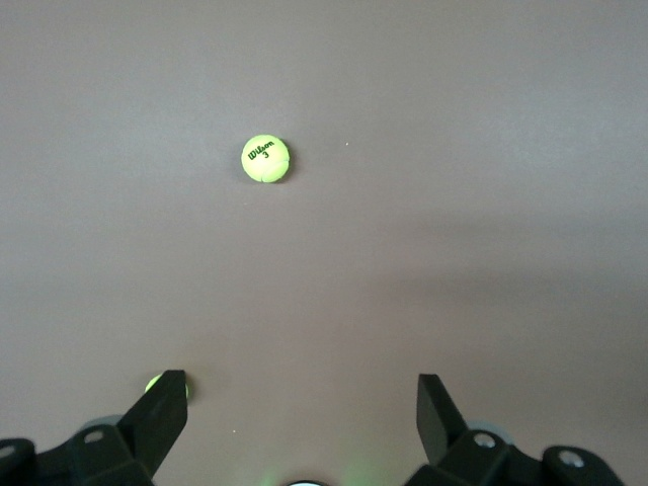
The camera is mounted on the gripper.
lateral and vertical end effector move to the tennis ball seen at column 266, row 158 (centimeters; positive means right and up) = [-7.7, 15.4]
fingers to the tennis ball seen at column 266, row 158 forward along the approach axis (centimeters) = 41.4
